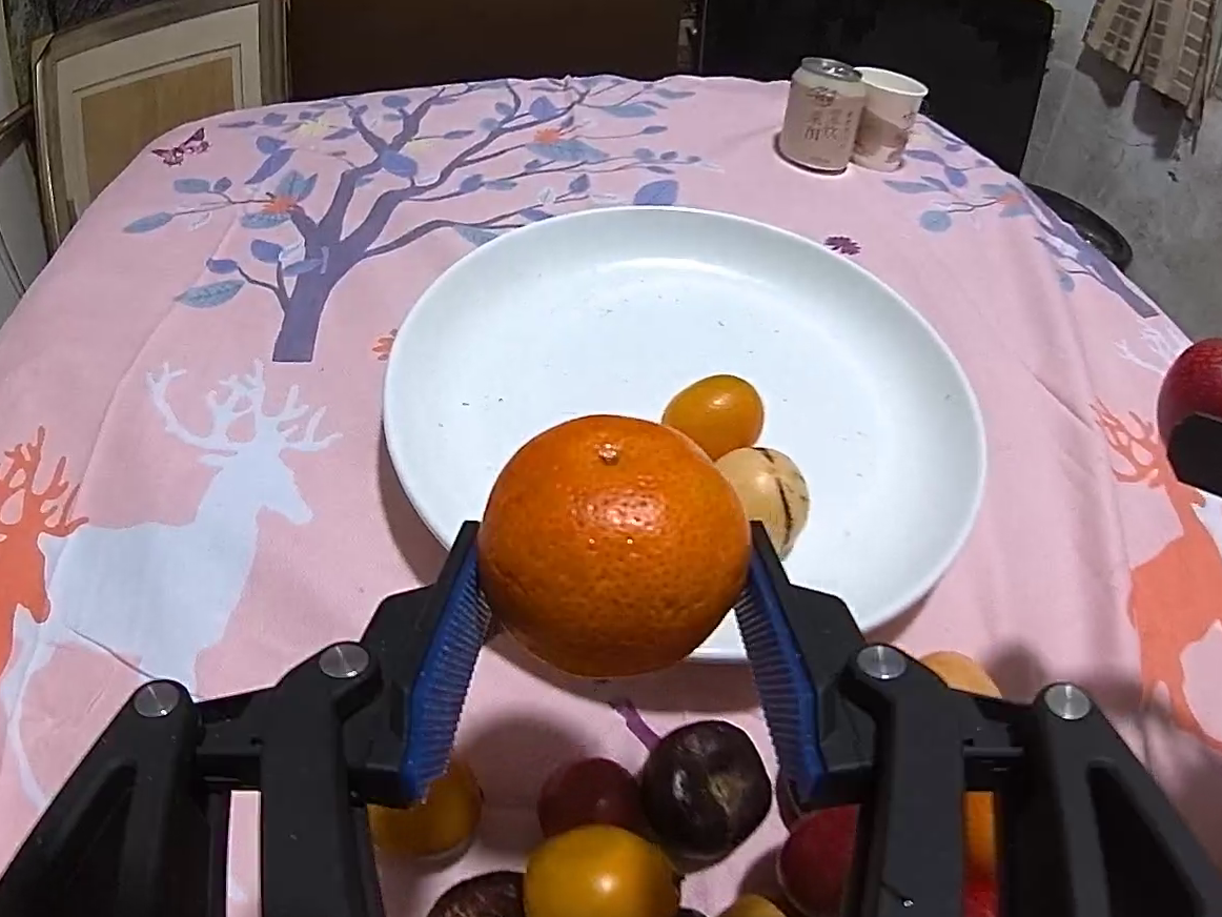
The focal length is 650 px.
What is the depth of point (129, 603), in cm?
18.7
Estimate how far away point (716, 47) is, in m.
1.21
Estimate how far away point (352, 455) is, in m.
0.26
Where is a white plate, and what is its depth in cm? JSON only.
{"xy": [578, 328], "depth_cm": 32.1}
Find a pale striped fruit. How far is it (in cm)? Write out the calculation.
Location: (766, 481)
Edges: (746, 447), (798, 535)
Size in the image = sqrt((798 - 746)^2 + (535 - 447)^2) = 102 px
True size ≈ 3.7 cm
Depth = focal length * true size / size in the image = 650 * 3.7 / 102 = 23.6 cm
